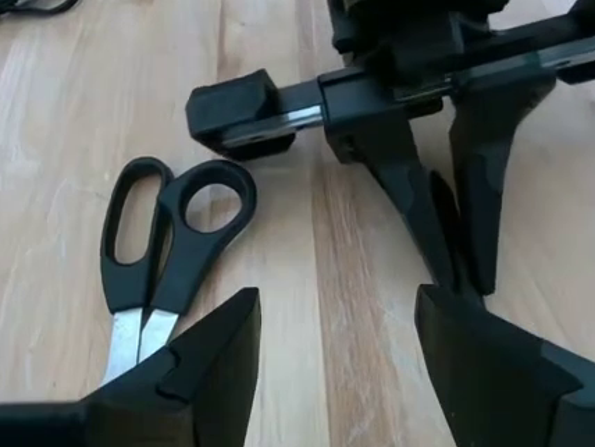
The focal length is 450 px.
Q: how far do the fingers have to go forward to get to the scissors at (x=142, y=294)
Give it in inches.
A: 2.6
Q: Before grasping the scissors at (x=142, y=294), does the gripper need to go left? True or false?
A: true
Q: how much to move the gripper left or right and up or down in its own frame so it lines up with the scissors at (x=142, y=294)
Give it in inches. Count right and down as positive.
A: (-2.8, 1.4)
